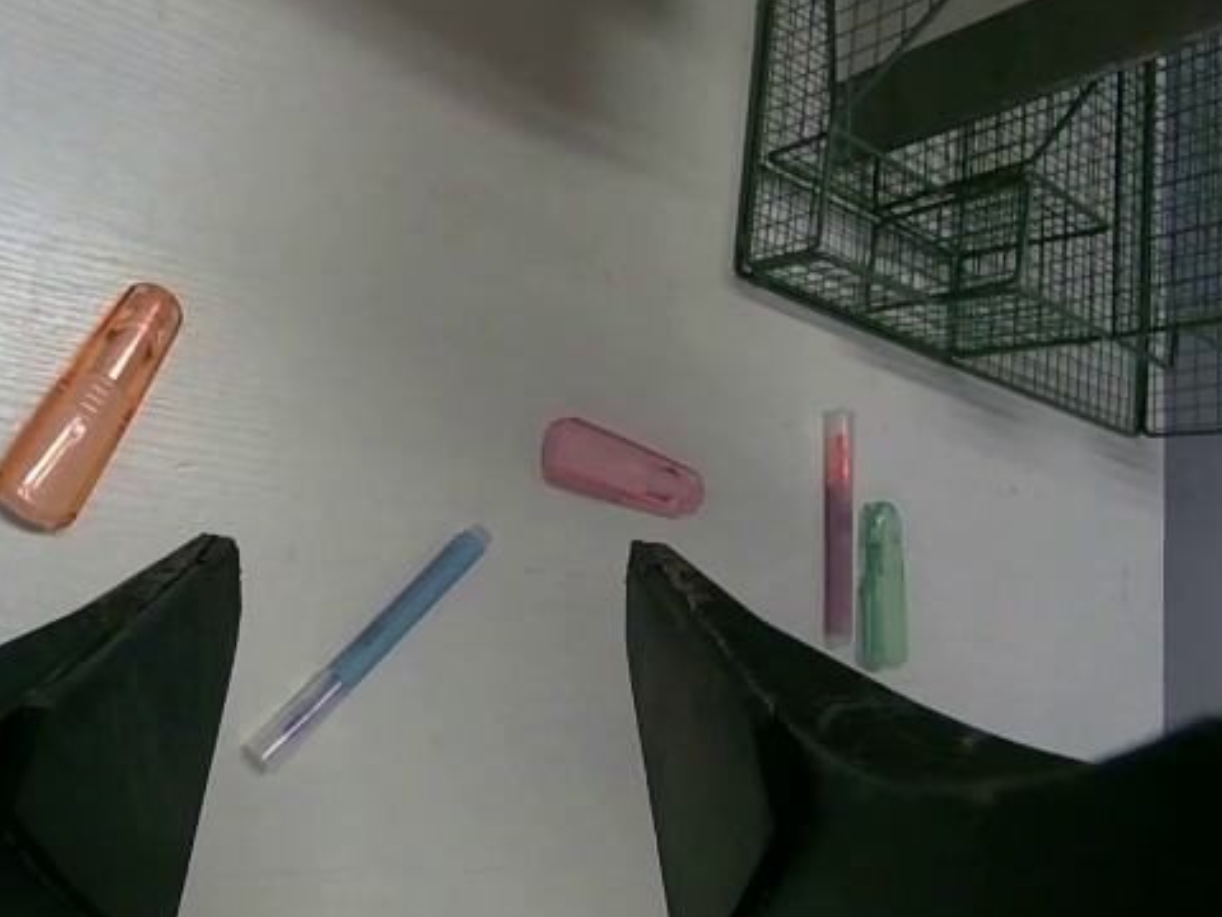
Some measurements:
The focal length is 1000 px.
- Where in the image can you see the blue pen?
- 365,648
- Before I pick it up, is the pink cap at 622,467 wider than 1 centimetre? (Y/N)
- Y
- Give the pixel coordinates of an orange cap.
- 87,408
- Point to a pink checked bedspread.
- no pink checked bedspread visible
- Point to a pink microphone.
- not in the image
